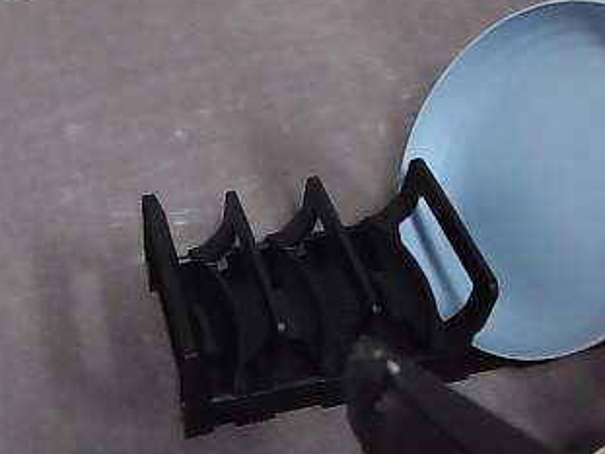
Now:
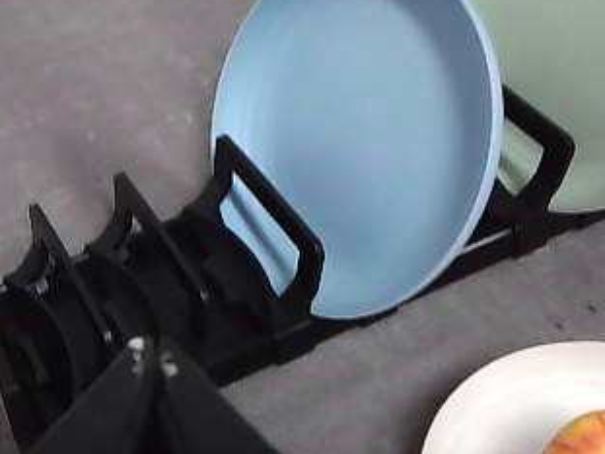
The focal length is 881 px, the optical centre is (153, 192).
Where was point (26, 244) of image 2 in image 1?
[212, 222]
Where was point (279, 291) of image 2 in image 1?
[444, 317]
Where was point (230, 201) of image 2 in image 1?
[411, 221]
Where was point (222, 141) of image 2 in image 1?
[416, 163]
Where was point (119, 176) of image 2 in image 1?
[312, 179]
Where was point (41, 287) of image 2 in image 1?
[222, 265]
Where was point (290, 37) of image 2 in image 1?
[505, 78]
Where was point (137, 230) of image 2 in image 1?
[318, 231]
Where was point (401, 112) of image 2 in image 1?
[604, 173]
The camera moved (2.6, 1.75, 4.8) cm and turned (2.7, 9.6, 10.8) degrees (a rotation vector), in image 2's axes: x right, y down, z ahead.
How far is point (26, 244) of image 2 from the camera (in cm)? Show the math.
Same point in image 1: (212, 222)
Lens distortion: small
Corrected for the turn = (212, 222) rotated by (-2.7, -9.6, -10.8) degrees = (73, 266)
Disparity in x = 73 − 26 = 47 px
Pixels from centre = 73 − 153 = -80 px
Depth = (focal length × move right − pixels from centre × move ahead) ÷ disparity = (881 × 2.6 − (-80) × 4.8) ÷ 47 = (2290.6 − (-384)) ÷ 47 = 2674.6 ÷ 47 = 56.9 cm
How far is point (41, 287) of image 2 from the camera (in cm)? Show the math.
Same point in image 1: (222, 265)
Lens distortion: small
Corrected for the turn = (222, 265) rotated by (-2.7, -9.6, -10.8) degrees = (91, 306)
Disparity in x = 91 − 41 = 50 px
Pixels from centre = 91 − 153 = -62 px
Depth = (focal length × move right − pixels from centre × move ahead) ÷ disparity = (881 × 2.6 − (-62) × 4.8) ÷ 50 = (2290.6 − (-297.6)) ÷ 50 = 2588.2 ÷ 50 = 51.8 cm
